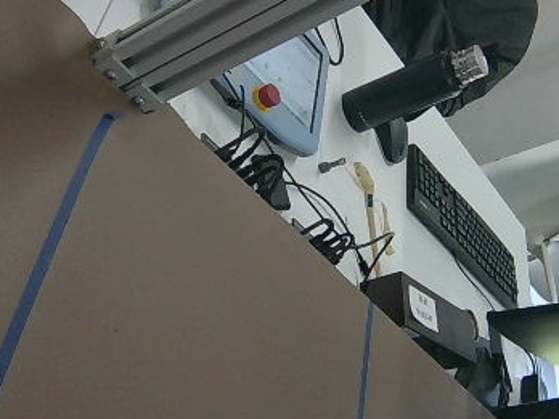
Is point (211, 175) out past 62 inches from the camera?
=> no
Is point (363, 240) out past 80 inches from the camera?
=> no
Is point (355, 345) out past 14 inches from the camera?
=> yes
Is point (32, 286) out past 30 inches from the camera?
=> no
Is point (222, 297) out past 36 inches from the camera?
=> no
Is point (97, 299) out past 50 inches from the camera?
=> no
